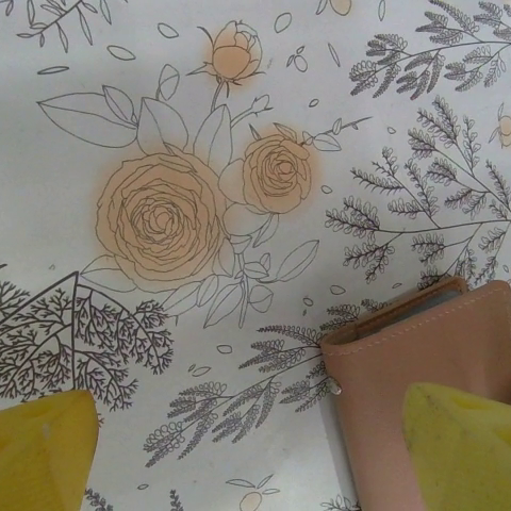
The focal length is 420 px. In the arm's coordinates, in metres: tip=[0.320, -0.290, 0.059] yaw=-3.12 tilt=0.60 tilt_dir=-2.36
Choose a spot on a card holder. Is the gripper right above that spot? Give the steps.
Card holder: at (449, 334)
Going straight down, the gripper lands at: (190, 359)
Error right in the picture ≈ 0.090 m
Error up in the picture ≈ 0.001 m
Picture right, in the arm's axes = (cos(yaw), sin(yaw)) = (cos(-3.12), sin(-3.12)) = (-1.000, -0.022)
Picture up, in the arm's axes = (-sin(yaw), cos(yaw)) = (0.022, -1.000)
Move = error right · picture right + error up · picture up = 0.090 · (-1.000, -0.022) + 0.001 · (0.022, -1.000) = (-0.090, -0.003) m
New position = tip + move = (0.320, -0.290) + (-0.090, -0.003) = (0.230, -0.293) m
Distance to move = √((-0.090)² + (-0.003)²) = 0.090 m
Lined up (within 0.02 m)? 0.090 ≥ 0.02, so no
